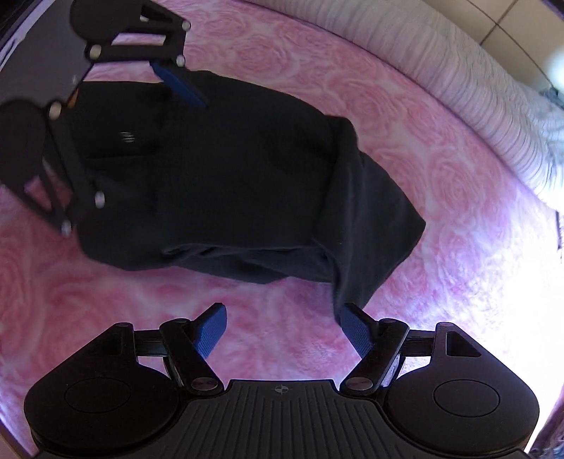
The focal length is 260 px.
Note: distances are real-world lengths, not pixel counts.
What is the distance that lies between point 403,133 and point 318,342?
34.6cm

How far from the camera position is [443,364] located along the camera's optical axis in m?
0.059

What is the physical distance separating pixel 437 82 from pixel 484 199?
261mm

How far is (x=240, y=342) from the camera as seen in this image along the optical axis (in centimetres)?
23.1

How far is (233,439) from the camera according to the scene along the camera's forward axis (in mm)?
40

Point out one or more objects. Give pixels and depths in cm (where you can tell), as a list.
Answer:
- dark garment (229, 184)
- pink bedspread (441, 170): 36.8 cm

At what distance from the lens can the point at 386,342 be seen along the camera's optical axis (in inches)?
3.06

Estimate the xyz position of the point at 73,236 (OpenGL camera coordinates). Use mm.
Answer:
(-216, 11, -215)

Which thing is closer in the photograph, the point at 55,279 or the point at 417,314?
the point at 55,279

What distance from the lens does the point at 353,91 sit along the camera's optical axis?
0.366 meters

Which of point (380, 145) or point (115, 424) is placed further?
point (380, 145)

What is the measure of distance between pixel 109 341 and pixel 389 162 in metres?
0.372

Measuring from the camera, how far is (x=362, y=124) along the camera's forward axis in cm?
34.4

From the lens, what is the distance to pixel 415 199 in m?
0.330

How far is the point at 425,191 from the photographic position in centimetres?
34.0

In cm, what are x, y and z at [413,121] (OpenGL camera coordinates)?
(24.1, 22.5, -38.9)

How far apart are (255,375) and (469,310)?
0.315 m

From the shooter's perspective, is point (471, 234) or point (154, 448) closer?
point (154, 448)
